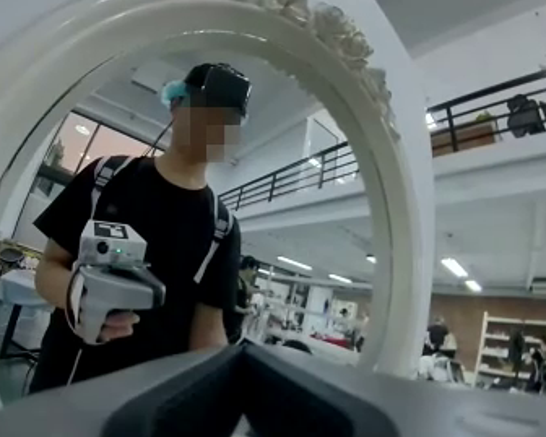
The point at (374, 147) farther than the point at (65, 83) by? Use centimetres. Tell me briefly.
Looks like 23.5 cm.
Checking: how far is the point at (73, 41) from my camera right now? Use centimetres. Tell me briefly.
Somewhere near 10.2 cm.
Tell me how far into the scene the point at (304, 390) sits, measured from the camera. Use centimetres. Answer in a sentence.
It's roughly 7.1 cm from the lens.
Estimate the distance between the camera and the point at (421, 52). Use centimetres. Tell me briefly.
Close to 293.0 cm.
